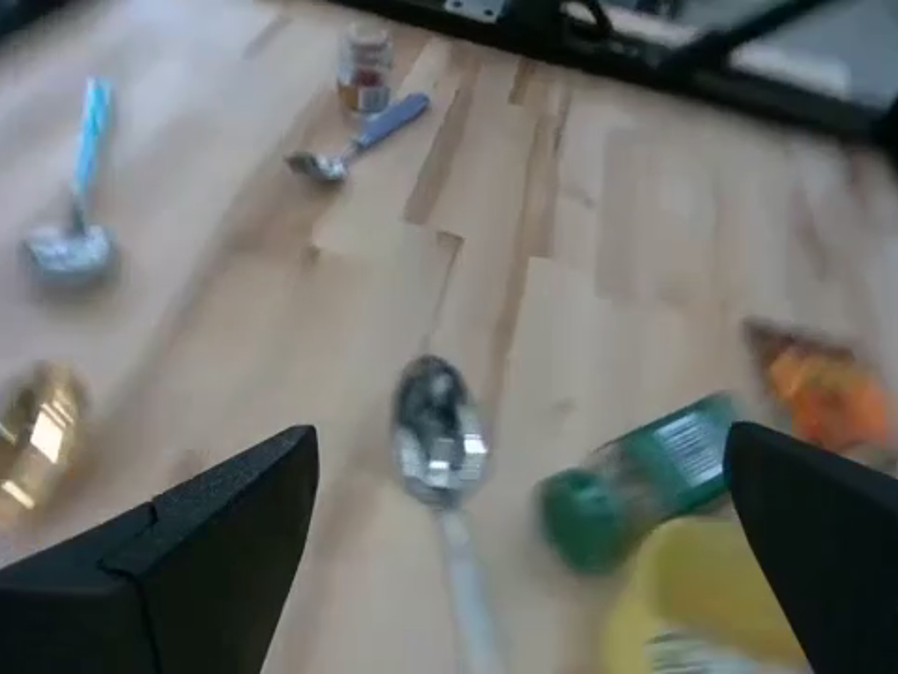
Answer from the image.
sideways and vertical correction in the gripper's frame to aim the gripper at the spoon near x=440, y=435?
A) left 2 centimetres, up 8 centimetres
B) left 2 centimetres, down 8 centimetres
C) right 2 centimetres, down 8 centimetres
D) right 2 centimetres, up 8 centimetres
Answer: B
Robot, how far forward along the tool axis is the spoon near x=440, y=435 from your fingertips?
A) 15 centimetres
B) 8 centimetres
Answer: A
